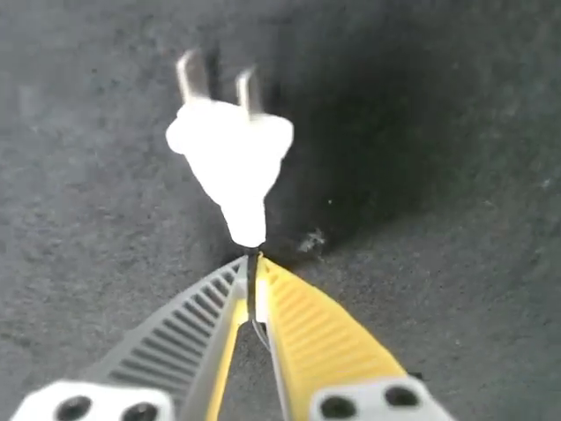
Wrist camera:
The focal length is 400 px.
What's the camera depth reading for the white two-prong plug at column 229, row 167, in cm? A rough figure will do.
10 centimetres
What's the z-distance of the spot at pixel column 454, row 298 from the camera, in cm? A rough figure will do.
16 centimetres
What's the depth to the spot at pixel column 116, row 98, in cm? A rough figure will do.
10 centimetres
